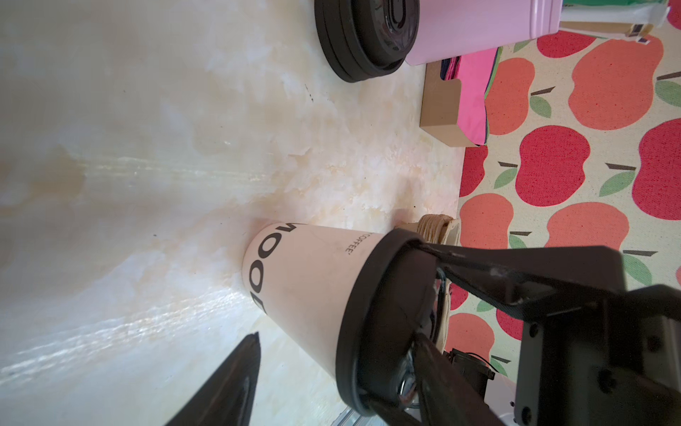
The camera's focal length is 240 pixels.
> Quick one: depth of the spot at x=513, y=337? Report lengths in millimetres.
About 656 millimetres.
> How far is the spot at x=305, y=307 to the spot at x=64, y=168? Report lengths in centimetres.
About 12 centimetres.
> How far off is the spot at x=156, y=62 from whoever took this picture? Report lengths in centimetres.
About 12 centimetres.
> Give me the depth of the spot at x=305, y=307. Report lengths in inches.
About 5 inches.
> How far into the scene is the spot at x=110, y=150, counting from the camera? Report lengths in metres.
About 0.11 metres.
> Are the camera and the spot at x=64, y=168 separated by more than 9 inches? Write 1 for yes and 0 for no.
0
